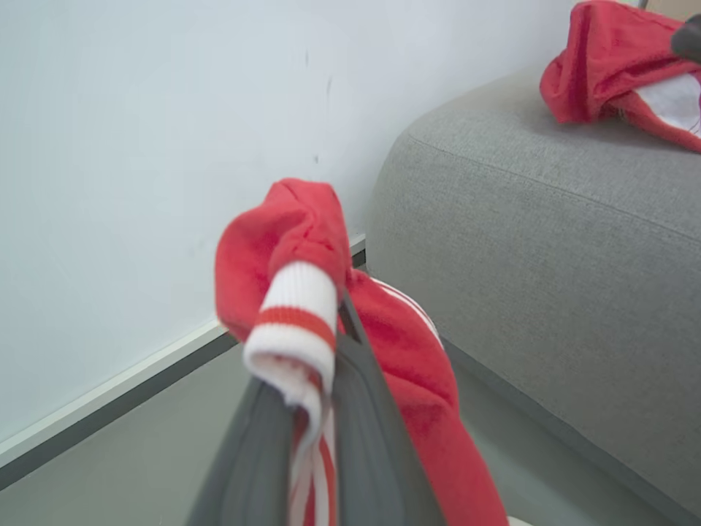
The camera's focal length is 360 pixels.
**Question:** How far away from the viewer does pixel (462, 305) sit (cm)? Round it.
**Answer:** Around 39 cm.

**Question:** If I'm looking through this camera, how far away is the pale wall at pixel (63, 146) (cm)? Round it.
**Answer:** That's 29 cm.

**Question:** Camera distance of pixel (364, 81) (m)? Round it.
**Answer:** Close to 0.50 m.

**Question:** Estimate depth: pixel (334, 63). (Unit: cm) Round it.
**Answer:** Close to 46 cm.

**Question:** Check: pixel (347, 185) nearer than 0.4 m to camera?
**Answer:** nope

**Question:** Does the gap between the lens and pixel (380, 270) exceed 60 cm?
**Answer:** nope

